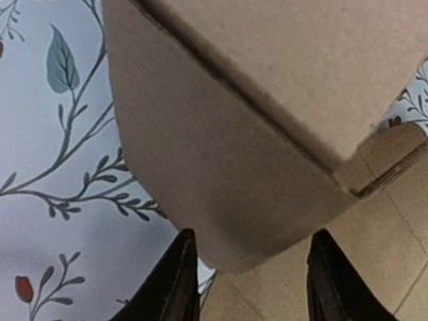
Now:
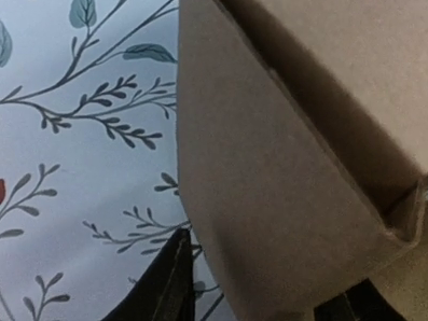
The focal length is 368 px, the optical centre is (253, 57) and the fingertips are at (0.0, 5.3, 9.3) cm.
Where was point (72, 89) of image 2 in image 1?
[72, 169]
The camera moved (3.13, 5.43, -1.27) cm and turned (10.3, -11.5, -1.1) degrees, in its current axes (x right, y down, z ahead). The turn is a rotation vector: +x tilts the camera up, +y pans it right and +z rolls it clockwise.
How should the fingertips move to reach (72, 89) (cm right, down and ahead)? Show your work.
Match in image 1: (72, 169)
Lens distortion: noticeable, but triangulation still works here
Corrected for the turn = (72, 169) rotated by (-10.3, 11.5, 1.1) degrees = (145, 232)
Shift in y = 232 − 89 = 143 px
Pixels from centre = 232 − 57 = 175 px
Depth = (focal length × move down − pixels from centre × move ahead) ÷ shift = (368 × 5.43 − 175 × (-1.27)) ÷ 143 = (1998.24 − (-222.25)) ÷ 143 = 2220.49 ÷ 143 = 15.5 cm
Right of the camera ≈ -8.3 cm
Down from the camera ≈ 1.5 cm
Offset = (right, down, depth) − fingertips = (-8.3, 1.5, 15.5) − (0.0, 5.3, 9.3) = (-8.3, -3.8, 6.2) cm
Would the fingertips close on that exact spot? no
